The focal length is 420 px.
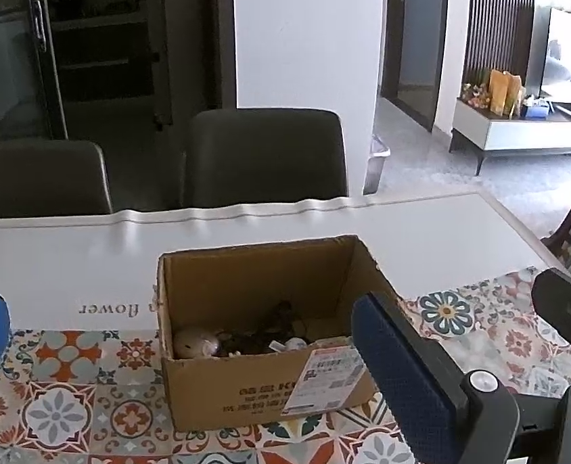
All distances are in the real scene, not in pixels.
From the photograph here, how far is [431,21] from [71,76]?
10.859 feet

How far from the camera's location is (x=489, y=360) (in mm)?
535

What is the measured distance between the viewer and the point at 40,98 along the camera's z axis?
4.683ft

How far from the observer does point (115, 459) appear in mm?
385

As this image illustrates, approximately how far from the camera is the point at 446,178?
8.364 ft

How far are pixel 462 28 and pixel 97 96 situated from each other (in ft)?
9.756

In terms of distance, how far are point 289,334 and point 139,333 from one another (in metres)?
0.204

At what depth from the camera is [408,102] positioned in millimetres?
3624

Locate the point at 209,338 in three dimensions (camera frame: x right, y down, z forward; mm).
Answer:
(-89, 133, 497)

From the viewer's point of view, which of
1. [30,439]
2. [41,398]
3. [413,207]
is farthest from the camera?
[413,207]

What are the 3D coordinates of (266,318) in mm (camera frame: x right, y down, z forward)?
(-22, 113, 538)

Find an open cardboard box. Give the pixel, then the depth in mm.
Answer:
(253, 387), 385 mm

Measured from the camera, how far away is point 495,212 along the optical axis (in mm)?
852

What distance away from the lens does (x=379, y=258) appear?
71.5 centimetres

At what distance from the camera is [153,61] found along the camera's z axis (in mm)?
1589

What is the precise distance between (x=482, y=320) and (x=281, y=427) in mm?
354

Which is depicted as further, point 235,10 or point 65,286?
point 235,10

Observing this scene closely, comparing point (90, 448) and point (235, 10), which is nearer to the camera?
point (90, 448)
